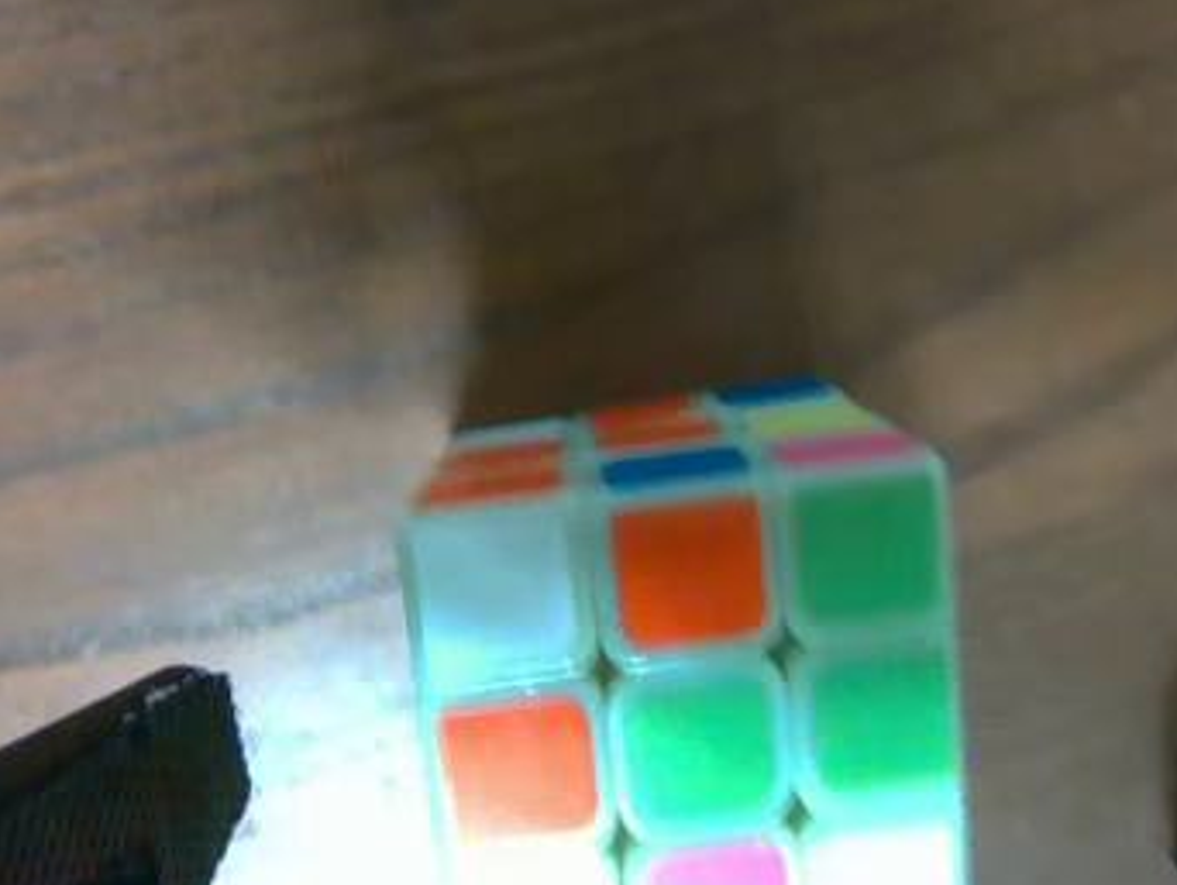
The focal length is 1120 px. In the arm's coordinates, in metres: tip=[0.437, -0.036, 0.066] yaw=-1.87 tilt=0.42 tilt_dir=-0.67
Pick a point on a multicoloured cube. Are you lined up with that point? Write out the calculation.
Multicoloured cube: pixel (679, 552)
Spot straight below the gripper: (718, 694)
Gap right in the picture ≈ -0.004 m
Gap up in the picture ≈ 0.014 m
Picture right, in the arm's axes = (cos(yaw), sin(yaw)) = (cos(-1.87), sin(-1.87)) = (-0.295, -0.956)
Picture up, in the arm's axes = (-sin(yaw), cos(yaw)) = (0.956, -0.295)
Move = gap right × picture right + gap up × picture up = -0.004 × (-0.295, -0.956) + 0.014 × (0.956, -0.295) = (0.015, 0.000) m
Goal = tip + move = (0.437, -0.036) + (0.015, 0.000) = (0.452, -0.036) m
Distance to move = √(0.015² + 0.000²) = 0.015 m
Lined up (within 0.02 m)? 0.015 < 0.02, so yes
